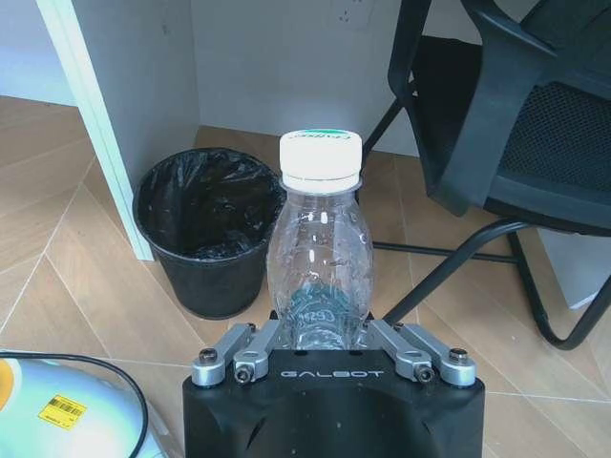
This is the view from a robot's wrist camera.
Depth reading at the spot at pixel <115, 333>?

Approximately 71.0 cm.

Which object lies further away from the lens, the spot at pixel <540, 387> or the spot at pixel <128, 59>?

the spot at pixel <540, 387>

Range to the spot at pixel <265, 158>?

It's 105.2 cm away.

